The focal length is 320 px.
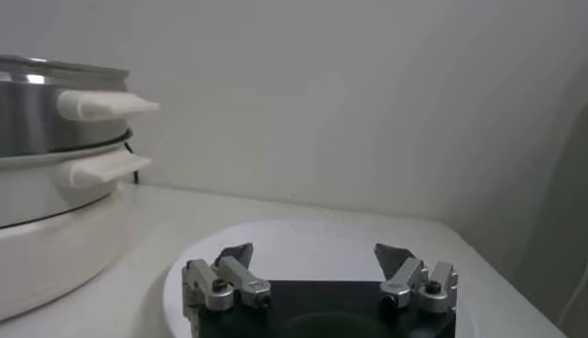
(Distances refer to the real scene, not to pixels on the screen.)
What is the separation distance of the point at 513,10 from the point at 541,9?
0.150 feet

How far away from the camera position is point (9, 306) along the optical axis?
0.272m

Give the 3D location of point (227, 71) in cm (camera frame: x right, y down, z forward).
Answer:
(-12.3, -17.8, 59.5)

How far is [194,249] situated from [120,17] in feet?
1.541

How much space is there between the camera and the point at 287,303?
0.146 metres

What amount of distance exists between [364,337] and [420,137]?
21.23 inches

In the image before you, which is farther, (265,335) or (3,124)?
(3,124)

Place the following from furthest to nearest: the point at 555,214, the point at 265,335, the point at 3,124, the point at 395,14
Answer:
the point at 555,214
the point at 395,14
the point at 3,124
the point at 265,335

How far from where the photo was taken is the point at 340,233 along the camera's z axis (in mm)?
473

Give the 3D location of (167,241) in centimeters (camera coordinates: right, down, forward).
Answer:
(-17.4, 10.1, 44.7)

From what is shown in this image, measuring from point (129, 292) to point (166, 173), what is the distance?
1.122 feet

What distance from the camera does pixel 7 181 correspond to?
9.84 inches

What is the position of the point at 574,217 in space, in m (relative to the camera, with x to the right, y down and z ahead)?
(0.563, 0.097, 0.629)

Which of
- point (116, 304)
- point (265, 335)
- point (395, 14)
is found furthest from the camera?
point (395, 14)

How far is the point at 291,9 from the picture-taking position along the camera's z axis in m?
0.563

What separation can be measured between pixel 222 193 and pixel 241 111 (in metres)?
0.168

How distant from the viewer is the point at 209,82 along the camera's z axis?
23.68 inches

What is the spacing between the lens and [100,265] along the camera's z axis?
1.144 ft

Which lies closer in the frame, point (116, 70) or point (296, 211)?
point (116, 70)

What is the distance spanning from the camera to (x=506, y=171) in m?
0.613

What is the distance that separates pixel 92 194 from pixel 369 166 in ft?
1.509

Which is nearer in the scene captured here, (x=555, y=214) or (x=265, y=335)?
(x=265, y=335)

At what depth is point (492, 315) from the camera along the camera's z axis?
360 millimetres
